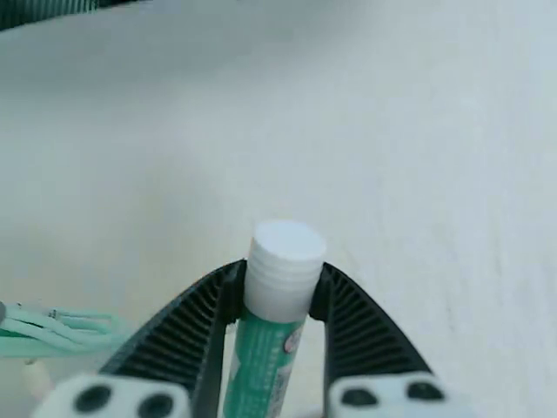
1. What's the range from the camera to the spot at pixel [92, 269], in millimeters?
354 mm
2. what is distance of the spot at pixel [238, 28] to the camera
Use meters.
0.349 m
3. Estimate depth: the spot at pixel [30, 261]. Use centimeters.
36.9 cm
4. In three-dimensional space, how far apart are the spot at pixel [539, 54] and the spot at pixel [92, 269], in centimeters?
40.1 cm
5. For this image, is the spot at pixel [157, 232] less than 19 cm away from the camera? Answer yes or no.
no
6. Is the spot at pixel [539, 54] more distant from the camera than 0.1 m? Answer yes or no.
yes
